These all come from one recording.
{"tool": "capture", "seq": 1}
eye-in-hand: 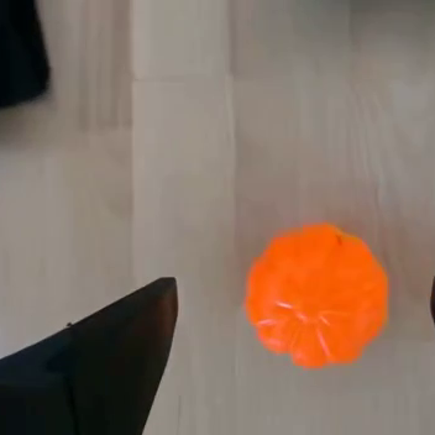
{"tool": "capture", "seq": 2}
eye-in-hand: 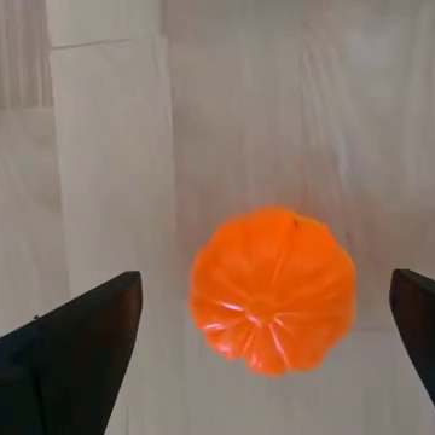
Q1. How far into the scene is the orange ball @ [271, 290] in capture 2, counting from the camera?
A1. 108 millimeters, roughly.

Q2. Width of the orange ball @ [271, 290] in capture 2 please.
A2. Close to 48 millimeters.

